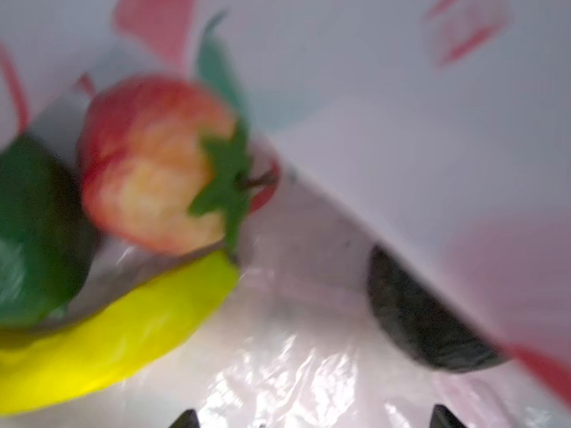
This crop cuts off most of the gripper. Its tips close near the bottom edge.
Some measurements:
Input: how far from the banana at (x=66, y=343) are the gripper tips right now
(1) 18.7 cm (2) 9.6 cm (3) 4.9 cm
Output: 2
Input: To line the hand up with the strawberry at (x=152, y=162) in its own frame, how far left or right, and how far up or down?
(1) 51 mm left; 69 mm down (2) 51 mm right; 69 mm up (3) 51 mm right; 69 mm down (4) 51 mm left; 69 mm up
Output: 4
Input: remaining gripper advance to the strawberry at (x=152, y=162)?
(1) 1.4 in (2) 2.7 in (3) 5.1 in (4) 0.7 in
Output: 1
